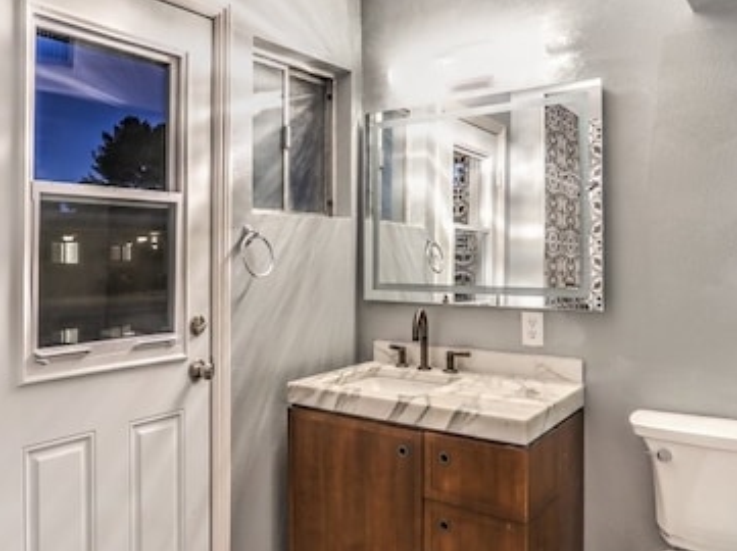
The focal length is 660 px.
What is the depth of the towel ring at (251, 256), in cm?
225.3
